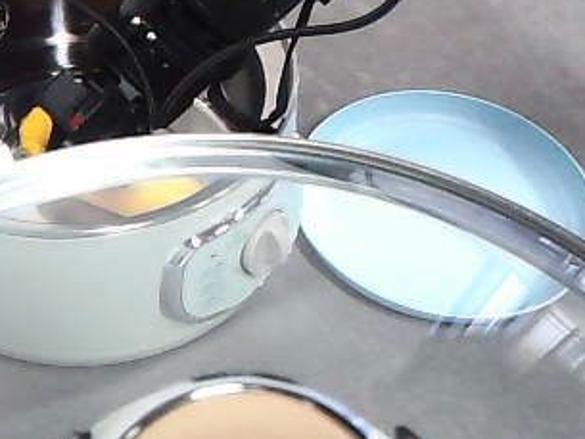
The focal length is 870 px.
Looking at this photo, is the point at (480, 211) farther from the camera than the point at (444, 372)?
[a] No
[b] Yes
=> a
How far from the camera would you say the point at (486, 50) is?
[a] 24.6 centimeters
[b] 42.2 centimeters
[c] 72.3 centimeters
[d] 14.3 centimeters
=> c
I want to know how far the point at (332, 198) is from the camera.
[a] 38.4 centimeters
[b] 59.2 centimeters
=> b
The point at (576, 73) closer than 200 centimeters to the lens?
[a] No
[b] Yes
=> b
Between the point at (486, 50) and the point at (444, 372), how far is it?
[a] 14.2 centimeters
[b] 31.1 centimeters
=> b
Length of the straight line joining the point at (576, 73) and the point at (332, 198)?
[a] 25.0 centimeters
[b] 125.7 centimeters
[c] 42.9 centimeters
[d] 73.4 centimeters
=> a
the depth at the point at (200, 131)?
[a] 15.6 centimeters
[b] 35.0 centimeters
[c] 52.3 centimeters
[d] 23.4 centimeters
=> c
